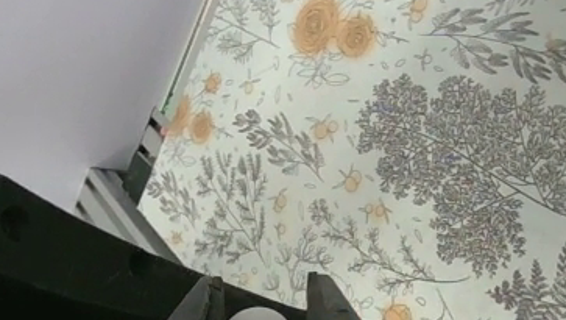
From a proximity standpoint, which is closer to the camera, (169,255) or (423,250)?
(423,250)

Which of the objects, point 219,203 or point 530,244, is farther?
point 219,203

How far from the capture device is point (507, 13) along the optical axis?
0.385m

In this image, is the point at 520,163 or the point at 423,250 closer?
the point at 520,163

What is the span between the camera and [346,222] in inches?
17.64

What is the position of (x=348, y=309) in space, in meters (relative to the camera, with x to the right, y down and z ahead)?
(0.012, 0.027, 0.119)

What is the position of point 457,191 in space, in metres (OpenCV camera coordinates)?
(0.101, 0.019, 0.392)

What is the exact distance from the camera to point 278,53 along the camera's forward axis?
0.518 meters

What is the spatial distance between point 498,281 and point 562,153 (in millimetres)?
76

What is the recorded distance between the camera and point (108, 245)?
0.152m

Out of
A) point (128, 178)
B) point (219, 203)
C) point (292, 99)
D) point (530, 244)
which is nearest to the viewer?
point (530, 244)

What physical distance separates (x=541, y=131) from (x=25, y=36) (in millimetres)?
444

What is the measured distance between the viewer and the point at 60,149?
2.203 feet

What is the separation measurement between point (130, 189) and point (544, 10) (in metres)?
0.441

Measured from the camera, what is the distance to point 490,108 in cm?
38.4

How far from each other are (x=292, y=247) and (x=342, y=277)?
0.169 feet

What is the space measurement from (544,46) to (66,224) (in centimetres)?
29.7

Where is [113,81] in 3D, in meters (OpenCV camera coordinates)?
(-0.168, -0.076, 0.668)

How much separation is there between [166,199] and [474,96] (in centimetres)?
30.8

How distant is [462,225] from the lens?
0.386m

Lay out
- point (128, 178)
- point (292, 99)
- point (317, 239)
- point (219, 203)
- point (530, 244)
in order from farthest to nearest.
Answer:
1. point (128, 178)
2. point (219, 203)
3. point (292, 99)
4. point (317, 239)
5. point (530, 244)

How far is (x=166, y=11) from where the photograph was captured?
0.664 m

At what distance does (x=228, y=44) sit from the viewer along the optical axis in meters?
0.564
